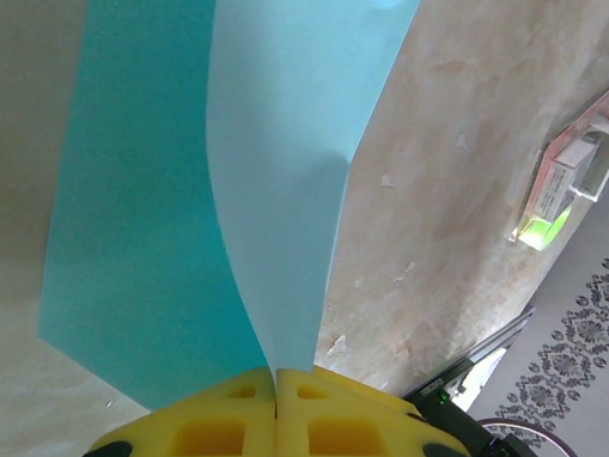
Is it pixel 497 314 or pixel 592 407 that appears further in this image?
pixel 592 407

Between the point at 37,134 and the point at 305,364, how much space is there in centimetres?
6.7

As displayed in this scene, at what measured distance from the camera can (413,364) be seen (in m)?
0.373

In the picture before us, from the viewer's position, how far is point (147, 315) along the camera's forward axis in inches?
4.59

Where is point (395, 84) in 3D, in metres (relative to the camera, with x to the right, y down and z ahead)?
(0.030, -0.047, 0.155)

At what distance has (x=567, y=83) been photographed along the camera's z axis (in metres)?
0.275

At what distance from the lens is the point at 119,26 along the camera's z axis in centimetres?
8.2

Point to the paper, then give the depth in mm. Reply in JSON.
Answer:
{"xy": [153, 182], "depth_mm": 100}

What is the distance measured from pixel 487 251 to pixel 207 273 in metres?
0.278

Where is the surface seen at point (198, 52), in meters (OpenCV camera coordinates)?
(-0.022, -0.036, 0.094)

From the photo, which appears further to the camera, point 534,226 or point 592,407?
point 592,407

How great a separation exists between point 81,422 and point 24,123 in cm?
9.4

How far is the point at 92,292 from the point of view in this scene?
0.346 feet

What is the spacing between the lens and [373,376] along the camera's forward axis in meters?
0.315

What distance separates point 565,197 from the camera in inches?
13.40

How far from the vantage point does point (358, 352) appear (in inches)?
10.59

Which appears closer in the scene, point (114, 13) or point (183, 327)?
point (114, 13)

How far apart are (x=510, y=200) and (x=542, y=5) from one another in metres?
0.144
